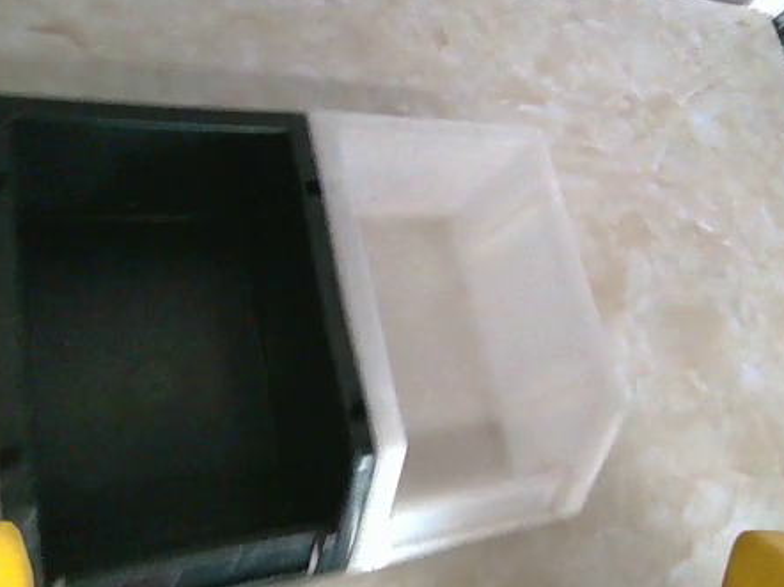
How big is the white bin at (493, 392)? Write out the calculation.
True span ≈ 18.4 cm
Edges: (453, 123), (491, 534)
Apparent span = √((491 - 453)² + (534 - 123)²) = 413 px
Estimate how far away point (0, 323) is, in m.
0.211
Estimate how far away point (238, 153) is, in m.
0.283
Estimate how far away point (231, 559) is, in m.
0.252
